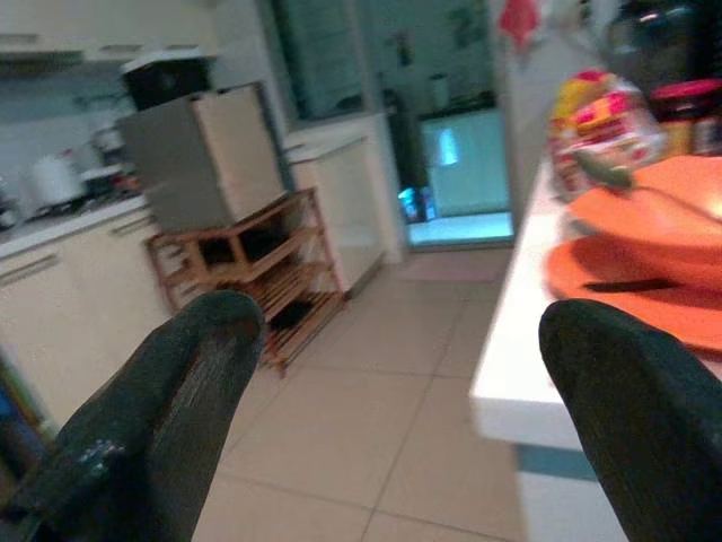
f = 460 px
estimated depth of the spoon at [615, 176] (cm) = 39
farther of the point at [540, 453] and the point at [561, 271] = point at [561, 271]
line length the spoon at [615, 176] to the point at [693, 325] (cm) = 16
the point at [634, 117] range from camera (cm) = 51
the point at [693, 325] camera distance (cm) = 27
